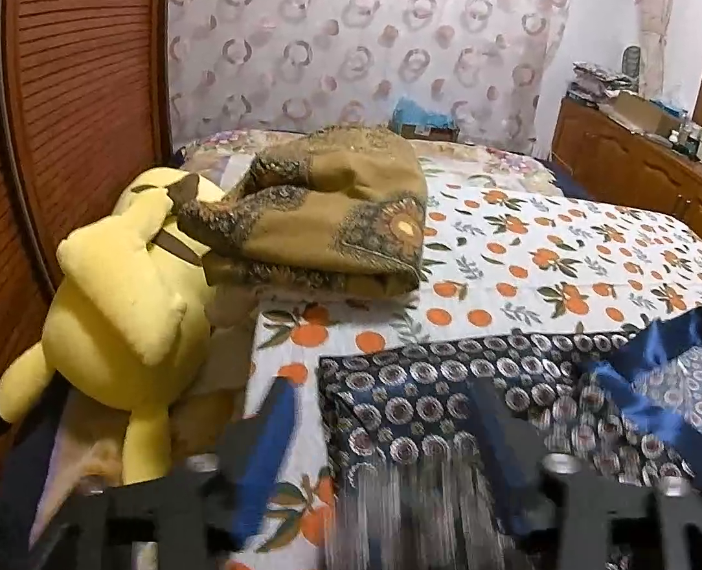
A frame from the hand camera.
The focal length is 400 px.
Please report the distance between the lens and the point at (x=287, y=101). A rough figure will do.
approximately 185 centimeters
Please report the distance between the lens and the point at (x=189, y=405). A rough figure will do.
approximately 44 centimeters
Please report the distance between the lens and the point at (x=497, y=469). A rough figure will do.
approximately 8 centimeters
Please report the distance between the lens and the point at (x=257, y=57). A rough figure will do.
approximately 171 centimeters
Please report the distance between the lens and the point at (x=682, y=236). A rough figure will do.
approximately 46 centimeters
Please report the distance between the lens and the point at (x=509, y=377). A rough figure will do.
approximately 23 centimeters
